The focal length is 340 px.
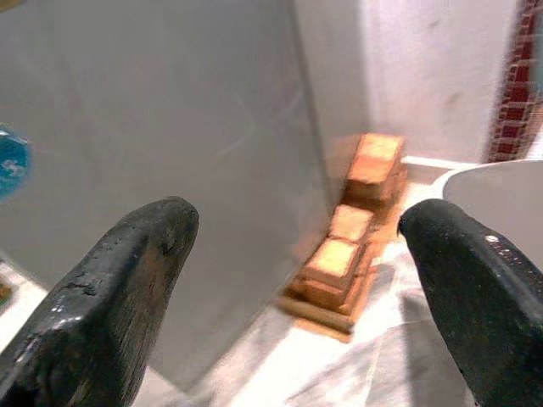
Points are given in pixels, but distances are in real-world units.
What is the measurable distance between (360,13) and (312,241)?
552mm

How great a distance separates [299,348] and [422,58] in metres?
0.755

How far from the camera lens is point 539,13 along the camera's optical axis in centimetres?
62.8

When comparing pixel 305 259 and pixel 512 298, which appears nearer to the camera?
pixel 512 298

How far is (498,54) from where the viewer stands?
0.727 metres

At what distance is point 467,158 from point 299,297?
0.579m

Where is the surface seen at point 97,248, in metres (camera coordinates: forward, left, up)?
(0.068, 0.034, -0.009)

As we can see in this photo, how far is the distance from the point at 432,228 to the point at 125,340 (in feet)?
0.243

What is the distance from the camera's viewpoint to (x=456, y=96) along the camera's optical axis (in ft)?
2.695

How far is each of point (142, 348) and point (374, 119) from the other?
0.987 metres

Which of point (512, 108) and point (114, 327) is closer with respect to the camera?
point (114, 327)

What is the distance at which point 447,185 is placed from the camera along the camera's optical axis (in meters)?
0.514

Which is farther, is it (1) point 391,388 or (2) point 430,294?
(1) point 391,388

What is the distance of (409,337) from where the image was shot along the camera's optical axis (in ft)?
2.540

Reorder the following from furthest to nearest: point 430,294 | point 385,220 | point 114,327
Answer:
point 385,220
point 430,294
point 114,327

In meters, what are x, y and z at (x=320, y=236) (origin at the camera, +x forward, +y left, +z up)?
(0.803, -0.116, -0.080)

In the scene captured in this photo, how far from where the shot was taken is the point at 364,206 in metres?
0.928

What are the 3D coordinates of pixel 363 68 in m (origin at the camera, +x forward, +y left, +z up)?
(0.880, -0.239, 0.346)

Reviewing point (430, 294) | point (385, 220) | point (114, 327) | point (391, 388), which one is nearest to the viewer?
point (114, 327)

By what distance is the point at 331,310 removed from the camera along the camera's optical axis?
2.662 feet

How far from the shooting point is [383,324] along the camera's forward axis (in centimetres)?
81.0

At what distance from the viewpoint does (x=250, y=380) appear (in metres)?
0.808
